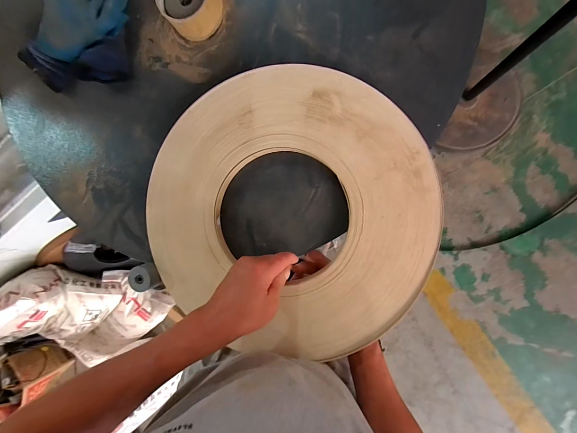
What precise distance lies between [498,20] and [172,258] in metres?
1.560

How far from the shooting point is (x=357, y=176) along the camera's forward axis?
35.7 centimetres

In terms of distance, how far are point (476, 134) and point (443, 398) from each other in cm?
114.9

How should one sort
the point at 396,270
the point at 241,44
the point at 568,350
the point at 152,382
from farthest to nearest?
1. the point at 568,350
2. the point at 241,44
3. the point at 396,270
4. the point at 152,382

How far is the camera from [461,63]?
0.348 metres

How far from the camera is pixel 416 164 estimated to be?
34.4 centimetres

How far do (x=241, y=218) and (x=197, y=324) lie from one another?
16.2cm

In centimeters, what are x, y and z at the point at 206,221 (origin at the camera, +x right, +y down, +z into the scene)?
(-12.3, 0.7, 40.3)

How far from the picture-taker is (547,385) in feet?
3.675

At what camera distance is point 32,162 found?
483 mm

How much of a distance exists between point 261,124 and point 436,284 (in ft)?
3.658

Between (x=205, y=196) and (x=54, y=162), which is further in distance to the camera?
(x=54, y=162)

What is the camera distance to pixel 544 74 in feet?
3.614

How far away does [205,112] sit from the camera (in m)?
0.394

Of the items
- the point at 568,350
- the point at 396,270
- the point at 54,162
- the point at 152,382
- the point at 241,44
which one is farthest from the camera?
the point at 568,350

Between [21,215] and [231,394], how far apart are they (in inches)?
42.12

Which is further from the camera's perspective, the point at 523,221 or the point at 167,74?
the point at 523,221

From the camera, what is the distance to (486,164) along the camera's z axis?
1.128m

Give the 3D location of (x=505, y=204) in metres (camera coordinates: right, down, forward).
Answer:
(0.919, -0.049, 1.135)

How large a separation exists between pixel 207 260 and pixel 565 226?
1420mm

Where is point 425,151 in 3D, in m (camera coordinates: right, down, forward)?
(0.173, -0.083, 0.339)

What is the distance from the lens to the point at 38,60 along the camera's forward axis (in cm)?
42.9

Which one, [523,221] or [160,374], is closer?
[160,374]
